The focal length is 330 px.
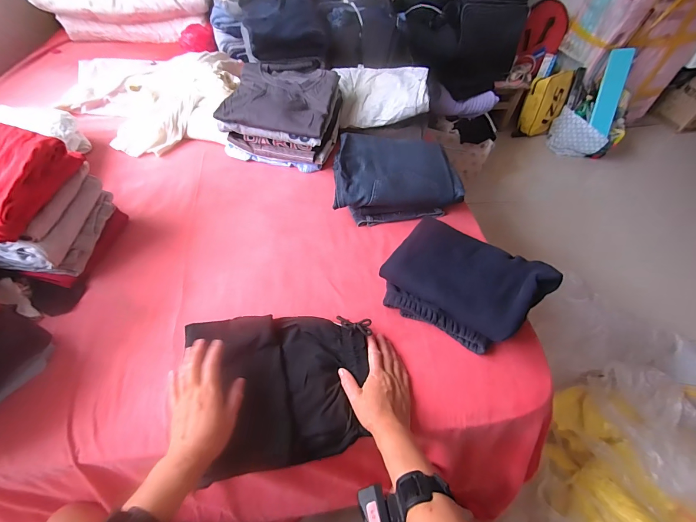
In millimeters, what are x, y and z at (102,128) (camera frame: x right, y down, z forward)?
(-702, -378, 908)

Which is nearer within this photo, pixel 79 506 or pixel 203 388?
pixel 203 388

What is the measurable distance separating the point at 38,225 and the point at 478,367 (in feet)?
2.559

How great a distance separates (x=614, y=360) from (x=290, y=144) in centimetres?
116.2

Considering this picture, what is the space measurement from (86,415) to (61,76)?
1.158 metres

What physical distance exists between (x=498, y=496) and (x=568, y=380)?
1.817 feet

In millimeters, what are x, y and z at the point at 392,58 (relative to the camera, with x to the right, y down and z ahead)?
(134, -617, 1020)

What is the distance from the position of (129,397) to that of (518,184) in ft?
7.820

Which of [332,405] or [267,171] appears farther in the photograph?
[267,171]

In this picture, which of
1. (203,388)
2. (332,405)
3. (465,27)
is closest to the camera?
(203,388)

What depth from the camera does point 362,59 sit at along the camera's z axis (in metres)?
1.033

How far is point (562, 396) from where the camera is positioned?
108.3 cm

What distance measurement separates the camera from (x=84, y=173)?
0.617 metres

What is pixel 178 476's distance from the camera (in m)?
0.357

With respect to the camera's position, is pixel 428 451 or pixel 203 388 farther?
pixel 428 451

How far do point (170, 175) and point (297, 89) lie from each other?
38.9 centimetres

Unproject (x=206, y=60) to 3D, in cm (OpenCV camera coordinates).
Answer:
(-40.2, -56.6, 91.9)

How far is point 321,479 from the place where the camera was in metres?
0.552

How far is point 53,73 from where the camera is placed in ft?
3.414

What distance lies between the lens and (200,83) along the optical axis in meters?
0.937

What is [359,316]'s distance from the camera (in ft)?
1.989

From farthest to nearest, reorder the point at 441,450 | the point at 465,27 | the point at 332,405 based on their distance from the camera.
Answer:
1. the point at 465,27
2. the point at 441,450
3. the point at 332,405

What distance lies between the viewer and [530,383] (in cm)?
56.5
